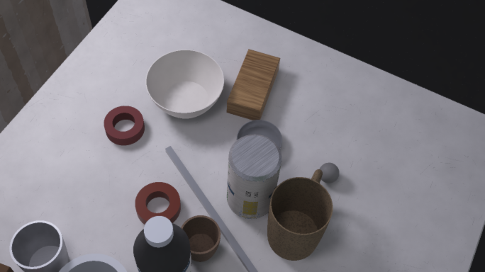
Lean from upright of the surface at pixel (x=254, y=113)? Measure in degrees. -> 0°
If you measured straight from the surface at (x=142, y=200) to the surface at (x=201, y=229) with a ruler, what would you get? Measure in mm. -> 88 mm
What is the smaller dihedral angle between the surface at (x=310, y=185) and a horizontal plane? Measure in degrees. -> 90°
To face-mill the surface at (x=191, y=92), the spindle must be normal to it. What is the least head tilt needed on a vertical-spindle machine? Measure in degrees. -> 0°
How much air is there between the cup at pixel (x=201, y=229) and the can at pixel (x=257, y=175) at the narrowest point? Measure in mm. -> 40 mm
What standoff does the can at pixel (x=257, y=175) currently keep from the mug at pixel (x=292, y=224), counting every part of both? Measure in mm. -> 8 mm
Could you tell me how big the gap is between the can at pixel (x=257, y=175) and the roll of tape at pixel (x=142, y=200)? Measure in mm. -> 63 mm
